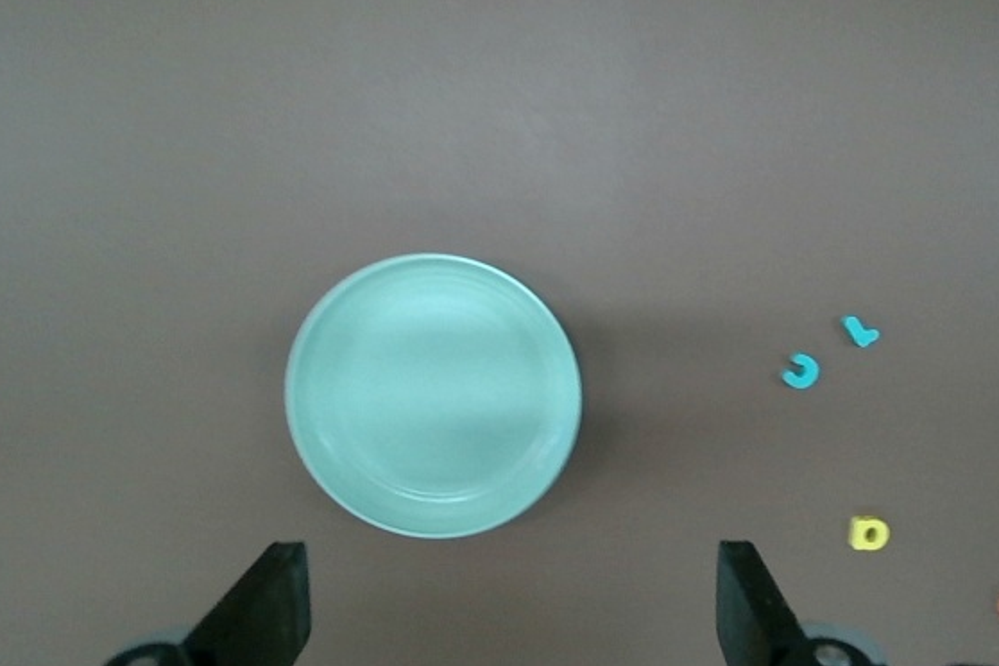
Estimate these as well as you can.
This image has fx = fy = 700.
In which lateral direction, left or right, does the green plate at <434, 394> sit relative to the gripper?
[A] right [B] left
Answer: B
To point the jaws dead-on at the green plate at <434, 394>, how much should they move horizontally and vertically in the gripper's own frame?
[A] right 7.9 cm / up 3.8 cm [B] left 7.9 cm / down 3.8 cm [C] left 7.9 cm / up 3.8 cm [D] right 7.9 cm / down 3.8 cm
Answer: B
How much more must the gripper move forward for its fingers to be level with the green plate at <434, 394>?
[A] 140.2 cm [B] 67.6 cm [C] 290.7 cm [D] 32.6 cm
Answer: D
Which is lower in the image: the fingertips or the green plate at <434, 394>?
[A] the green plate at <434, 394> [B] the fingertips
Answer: B
